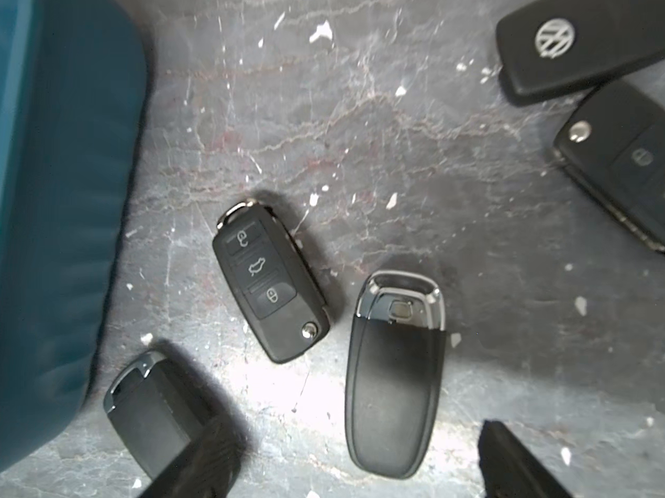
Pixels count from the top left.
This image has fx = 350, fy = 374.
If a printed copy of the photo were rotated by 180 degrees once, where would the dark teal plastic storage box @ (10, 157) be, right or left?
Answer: right
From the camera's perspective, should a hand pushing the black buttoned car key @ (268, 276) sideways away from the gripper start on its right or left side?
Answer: right
